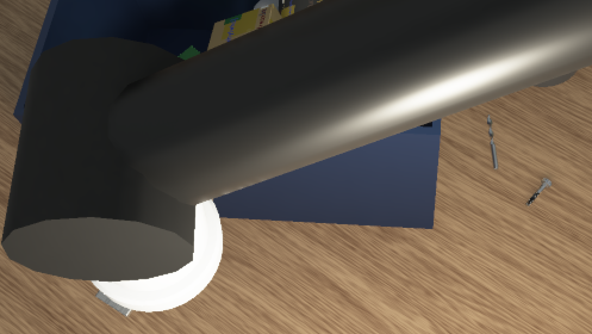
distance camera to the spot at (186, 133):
30 centimeters.
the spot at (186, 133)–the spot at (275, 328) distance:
57 centimeters.
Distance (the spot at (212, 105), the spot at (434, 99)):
8 centimeters.
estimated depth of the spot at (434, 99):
27 centimeters.
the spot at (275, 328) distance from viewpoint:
85 centimeters.
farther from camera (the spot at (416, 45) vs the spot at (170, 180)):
The spot at (170, 180).
